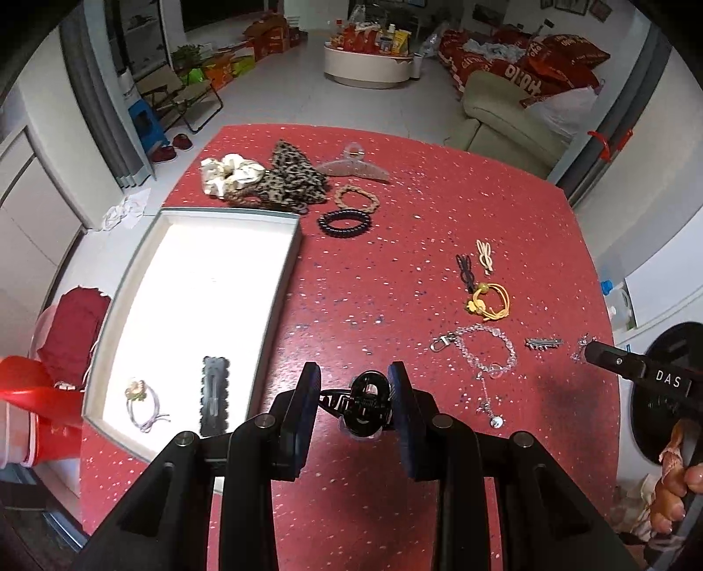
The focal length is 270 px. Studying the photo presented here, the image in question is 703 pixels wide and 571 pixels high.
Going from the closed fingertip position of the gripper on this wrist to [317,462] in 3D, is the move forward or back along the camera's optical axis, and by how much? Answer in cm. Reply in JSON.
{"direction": "forward", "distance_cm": 8.4}

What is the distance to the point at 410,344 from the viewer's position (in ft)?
0.892

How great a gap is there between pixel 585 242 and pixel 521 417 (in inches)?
15.48

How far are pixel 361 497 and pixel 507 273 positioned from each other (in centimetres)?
32.1

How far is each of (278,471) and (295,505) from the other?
192 mm

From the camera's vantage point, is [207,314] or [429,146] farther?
[429,146]

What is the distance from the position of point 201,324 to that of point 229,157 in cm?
25.4

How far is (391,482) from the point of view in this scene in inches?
8.29

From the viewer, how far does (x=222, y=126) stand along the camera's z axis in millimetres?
1373

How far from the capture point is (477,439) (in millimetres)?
67

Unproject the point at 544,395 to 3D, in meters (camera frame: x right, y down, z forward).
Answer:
(0.231, 0.115, 0.256)

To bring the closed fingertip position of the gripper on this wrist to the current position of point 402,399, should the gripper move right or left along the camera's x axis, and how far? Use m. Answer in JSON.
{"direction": "right", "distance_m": 0.017}

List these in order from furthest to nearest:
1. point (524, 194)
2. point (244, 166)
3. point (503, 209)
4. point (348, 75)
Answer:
point (348, 75), point (524, 194), point (503, 209), point (244, 166)

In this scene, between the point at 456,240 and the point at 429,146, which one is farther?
the point at 429,146

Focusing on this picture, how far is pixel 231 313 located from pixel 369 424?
0.692ft

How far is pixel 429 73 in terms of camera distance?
2.200m

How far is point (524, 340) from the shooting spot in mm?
285

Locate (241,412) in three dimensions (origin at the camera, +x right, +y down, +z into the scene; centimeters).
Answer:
(-10.7, 10.6, 22.4)

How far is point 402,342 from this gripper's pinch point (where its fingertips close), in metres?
0.150

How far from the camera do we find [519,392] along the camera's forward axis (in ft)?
0.840

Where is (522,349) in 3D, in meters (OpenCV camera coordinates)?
(0.203, 0.060, 0.279)

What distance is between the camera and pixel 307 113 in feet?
4.800

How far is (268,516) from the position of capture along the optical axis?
0.144ft

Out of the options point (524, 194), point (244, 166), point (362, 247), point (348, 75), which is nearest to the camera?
point (362, 247)

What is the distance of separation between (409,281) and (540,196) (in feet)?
1.255

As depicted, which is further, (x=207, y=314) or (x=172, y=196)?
(x=172, y=196)

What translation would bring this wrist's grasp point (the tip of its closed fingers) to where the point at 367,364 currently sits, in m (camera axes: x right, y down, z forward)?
(0.013, 0.028, 0.129)
